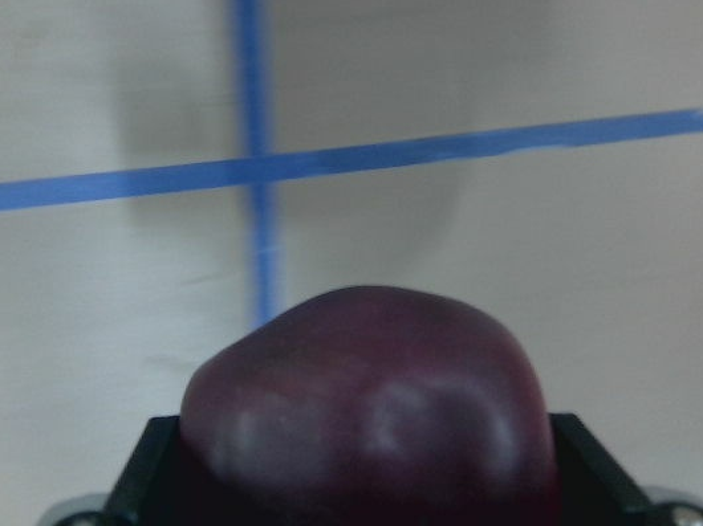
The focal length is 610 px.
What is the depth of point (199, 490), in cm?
13.8
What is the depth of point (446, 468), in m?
0.123
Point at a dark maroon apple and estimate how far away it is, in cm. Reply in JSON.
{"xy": [380, 406], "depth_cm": 12.4}
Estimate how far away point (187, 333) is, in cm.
24.1
